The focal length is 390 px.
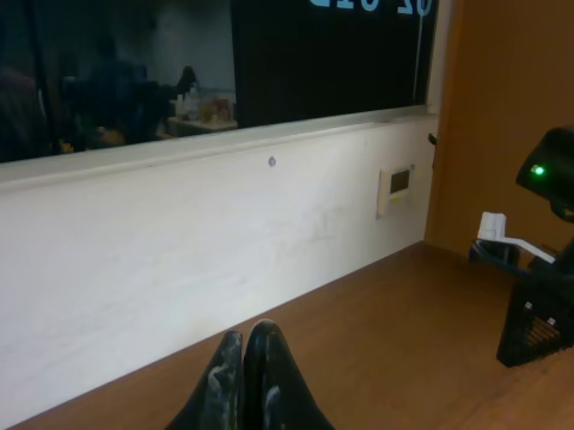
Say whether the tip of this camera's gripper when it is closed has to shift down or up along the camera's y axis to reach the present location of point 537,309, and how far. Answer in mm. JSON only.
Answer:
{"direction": "down", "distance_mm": 53}

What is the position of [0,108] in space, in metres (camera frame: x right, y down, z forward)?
(-0.383, -0.143, 0.490)

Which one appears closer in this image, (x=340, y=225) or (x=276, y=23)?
(x=276, y=23)

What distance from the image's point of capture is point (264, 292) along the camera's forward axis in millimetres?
835

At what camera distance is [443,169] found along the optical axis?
1.113 m

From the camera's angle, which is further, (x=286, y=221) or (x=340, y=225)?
(x=340, y=225)

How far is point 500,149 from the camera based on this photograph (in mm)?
988

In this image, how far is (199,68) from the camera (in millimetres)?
652

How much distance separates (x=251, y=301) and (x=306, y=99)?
44.1cm

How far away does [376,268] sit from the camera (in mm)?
1047

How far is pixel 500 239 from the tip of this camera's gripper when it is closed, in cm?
38.6

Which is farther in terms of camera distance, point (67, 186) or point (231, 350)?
point (67, 186)

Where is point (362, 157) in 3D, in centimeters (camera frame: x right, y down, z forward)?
(17.5, -13.5, 91.8)

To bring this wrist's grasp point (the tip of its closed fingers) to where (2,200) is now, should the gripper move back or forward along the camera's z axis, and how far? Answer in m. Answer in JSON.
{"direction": "forward", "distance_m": 0.382}

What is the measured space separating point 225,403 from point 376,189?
3.139 feet

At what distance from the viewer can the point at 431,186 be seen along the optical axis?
3.773ft

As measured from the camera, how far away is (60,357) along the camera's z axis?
1.910 feet

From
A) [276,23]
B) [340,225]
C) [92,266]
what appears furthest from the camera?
[340,225]

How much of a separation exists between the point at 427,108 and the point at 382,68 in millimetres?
223

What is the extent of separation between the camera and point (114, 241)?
0.589m

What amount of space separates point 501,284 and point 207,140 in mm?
779

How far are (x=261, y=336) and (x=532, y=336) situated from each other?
0.377 m

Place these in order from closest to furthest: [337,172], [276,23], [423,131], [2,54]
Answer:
[2,54] < [276,23] < [337,172] < [423,131]

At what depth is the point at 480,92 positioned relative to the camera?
3.246 feet

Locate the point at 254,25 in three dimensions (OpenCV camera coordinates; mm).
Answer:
(-60, -342, 697)

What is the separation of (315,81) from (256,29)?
0.583 feet

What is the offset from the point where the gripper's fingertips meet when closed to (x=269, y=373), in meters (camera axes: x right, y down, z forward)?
(0.004, -0.005, -0.024)
